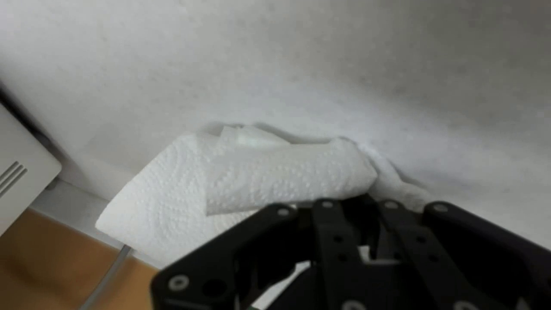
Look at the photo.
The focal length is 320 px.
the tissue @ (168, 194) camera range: 168 millimeters
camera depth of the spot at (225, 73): 143 millimeters
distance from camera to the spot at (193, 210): 164 millimeters
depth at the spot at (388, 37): 100 millimeters
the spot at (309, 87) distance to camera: 130 millimeters
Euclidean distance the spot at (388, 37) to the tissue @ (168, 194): 129 millimeters
